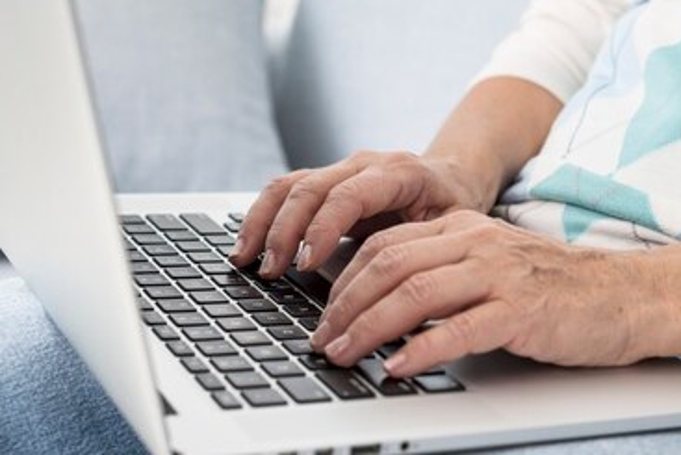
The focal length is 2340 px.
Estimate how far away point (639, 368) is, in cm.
105.6
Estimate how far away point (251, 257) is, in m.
1.183
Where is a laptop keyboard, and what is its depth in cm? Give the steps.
Position in the image: (247, 322)
Edges: (121, 225), (462, 389)
Apparent size = sqrt((462 - 121)^2 + (389 - 225)^2) = 378 px
True size: about 17.5 cm
Depth = focal length * true size / apparent size = 2340 * 17.5 / 378 = 108.3 cm
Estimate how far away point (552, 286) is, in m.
1.031
